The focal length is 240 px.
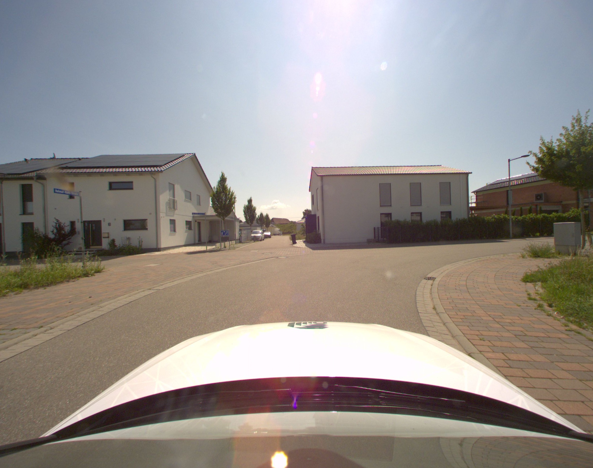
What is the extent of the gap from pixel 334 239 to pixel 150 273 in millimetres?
15313

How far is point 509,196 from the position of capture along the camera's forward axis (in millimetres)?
31770

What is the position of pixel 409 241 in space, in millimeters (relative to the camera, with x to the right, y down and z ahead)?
(9088, 567, 19103)

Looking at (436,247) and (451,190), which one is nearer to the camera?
(436,247)

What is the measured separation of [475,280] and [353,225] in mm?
15070

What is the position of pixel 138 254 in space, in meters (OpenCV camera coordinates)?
(-10.79, 1.40, 16.97)

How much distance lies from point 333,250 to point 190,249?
12.1 m

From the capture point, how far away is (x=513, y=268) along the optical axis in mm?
7918

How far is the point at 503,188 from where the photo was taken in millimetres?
32238

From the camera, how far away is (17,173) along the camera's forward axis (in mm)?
18636

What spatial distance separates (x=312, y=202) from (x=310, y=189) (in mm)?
1820

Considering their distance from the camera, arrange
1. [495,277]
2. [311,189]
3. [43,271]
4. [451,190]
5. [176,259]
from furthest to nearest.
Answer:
[311,189], [451,190], [176,259], [43,271], [495,277]

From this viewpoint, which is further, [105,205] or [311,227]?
[311,227]

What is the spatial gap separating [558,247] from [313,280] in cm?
1165

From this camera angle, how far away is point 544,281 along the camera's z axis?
18.6 ft

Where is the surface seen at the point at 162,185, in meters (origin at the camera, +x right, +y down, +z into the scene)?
(-10.54, -3.82, 19.36)

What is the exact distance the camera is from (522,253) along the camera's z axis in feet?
37.5

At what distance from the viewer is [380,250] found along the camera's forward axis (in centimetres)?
1493

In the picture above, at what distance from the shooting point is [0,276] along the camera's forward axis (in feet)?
21.0

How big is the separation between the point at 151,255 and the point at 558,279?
18960 millimetres

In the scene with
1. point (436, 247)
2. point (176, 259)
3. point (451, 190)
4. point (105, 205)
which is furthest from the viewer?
point (451, 190)

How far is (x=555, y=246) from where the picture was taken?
34.5ft
